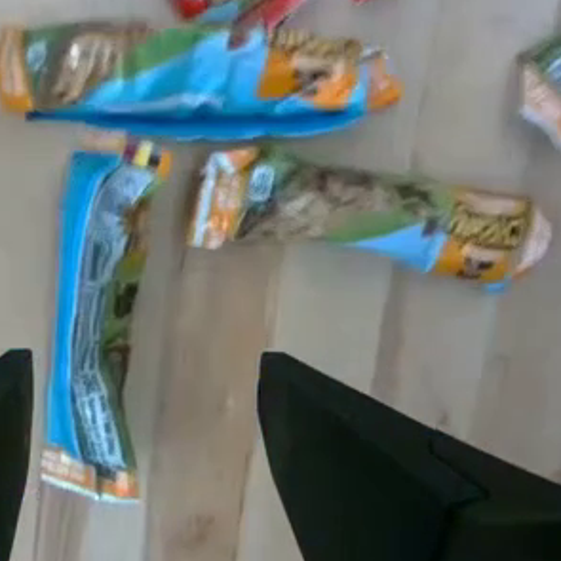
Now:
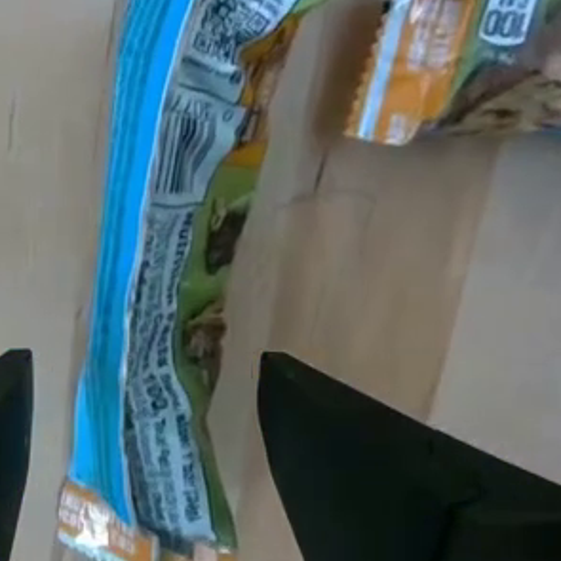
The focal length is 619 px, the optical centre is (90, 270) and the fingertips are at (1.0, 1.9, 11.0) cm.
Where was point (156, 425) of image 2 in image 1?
[88, 401]
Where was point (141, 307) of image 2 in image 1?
[77, 337]
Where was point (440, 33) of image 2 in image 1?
[230, 193]
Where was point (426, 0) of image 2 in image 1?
[223, 176]
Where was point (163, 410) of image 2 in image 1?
[92, 393]
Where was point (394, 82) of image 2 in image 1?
[210, 217]
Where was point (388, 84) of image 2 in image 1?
[207, 218]
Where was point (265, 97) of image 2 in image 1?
[141, 228]
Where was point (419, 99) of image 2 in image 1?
[223, 225]
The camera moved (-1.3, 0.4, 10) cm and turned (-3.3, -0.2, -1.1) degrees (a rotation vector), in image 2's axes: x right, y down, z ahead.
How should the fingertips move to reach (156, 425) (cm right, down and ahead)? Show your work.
In image 1: (88, 401)
Lens distortion: small
Without the rotation = (88, 401) rotated by (3.3, 0.2, 1.1) degrees = (88, 364)
Parallax in x = 88 − 156 = -68 px
Pixels from centre = 88 − 90 = -2 px
Depth = (focal length × move right − pixels from centre × move ahead) / parallax = (619 × (-1.3) − (-2) × 10) / (-68) = (-804.7 − (-20)) / (-68) = -784.7 / (-68) = 11.5 cm
Right of the camera = (x − centre x) × depth / focal length = (156 − 90) × 11.5 / 619 = 1.2 cm
Down from the camera = (y − centre y) × depth / focal length = (425 − 270) × 11.5 / 619 = 2.9 cm
From the fingertips = (right, down, depth) − fingertips = (1.2, 2.9, 11.5) − (1.0, 1.9, 11.0) = (0.2, 1.0, 0.5) cm
If I closed now, would that point be between the fingertips? maybe
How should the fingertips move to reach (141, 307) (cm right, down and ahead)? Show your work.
In image 1: (77, 337)
Lens distortion: small
Without the rotation = (77, 337) rotated by (3.3, 0.2, 1.1) degrees = (78, 301)
Parallax in x = 78 − 141 = -63 px
Pixels from centre = 78 − 90 = -12 px
Depth = (focal length × move right − pixels from centre × move ahead) / parallax = (619 × (-1.3) − (-12) × 10) / (-63) = (-804.7 − (-120)) / (-63) = -684.7 / (-63) = 10.9 cm
Right of the camera = (x − centre x) × depth / focal length = (141 − 90) × 10.9 / 619 = 0.9 cm
Down from the camera = (y − centre y) × depth / focal length = (307 − 270) × 10.9 / 619 = 0.7 cm
From the fingertips = (right, down, depth) − fingertips = (0.9, 0.7, 10.9) − (1.0, 1.9, 11.0) = (-0.1, -1.2, -0.1) cm
If I closed now, would that point be between the fingertips? maybe
